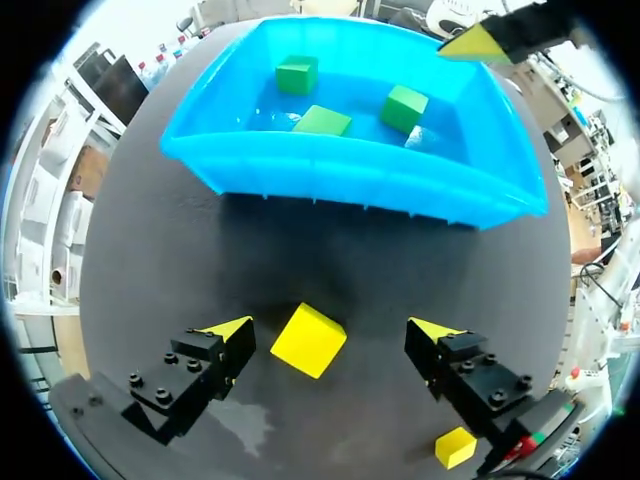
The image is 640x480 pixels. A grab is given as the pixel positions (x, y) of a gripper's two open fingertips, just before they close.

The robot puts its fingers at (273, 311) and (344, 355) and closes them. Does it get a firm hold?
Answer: Yes

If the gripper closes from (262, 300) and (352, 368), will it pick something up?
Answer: Yes

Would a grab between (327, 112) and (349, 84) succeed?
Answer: No

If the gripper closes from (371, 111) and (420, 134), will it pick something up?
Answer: Yes

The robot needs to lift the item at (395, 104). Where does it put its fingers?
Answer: [[372, 102], [426, 130]]

